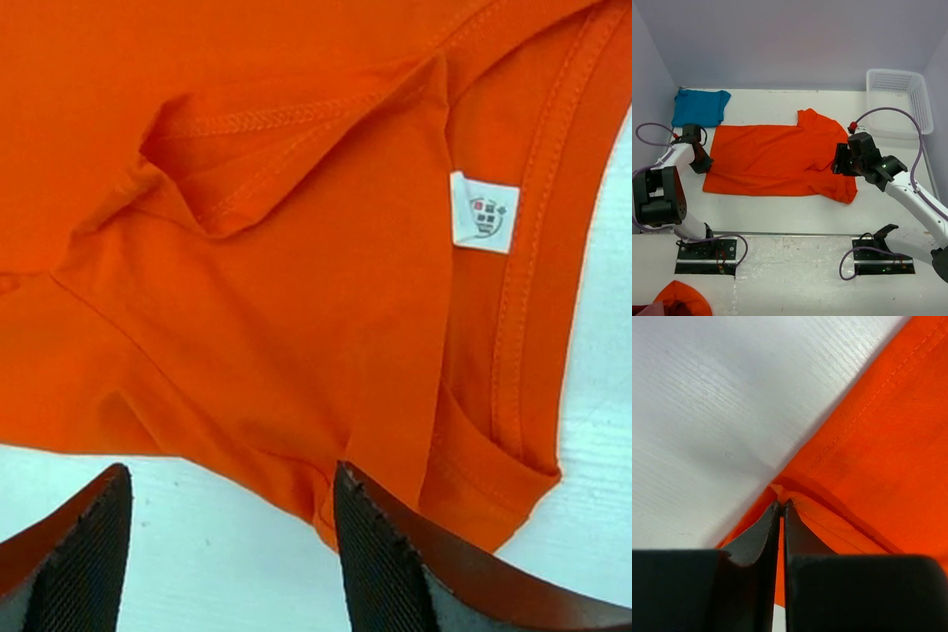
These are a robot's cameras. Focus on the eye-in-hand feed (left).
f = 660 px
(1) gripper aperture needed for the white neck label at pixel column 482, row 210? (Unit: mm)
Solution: Looks like 24mm.
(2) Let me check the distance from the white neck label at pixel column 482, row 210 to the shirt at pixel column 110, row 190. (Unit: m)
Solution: Around 0.157m, point to point.
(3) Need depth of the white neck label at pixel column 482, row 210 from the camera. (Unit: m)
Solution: Its depth is about 0.253m.
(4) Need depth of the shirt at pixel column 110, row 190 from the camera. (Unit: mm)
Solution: 291mm.
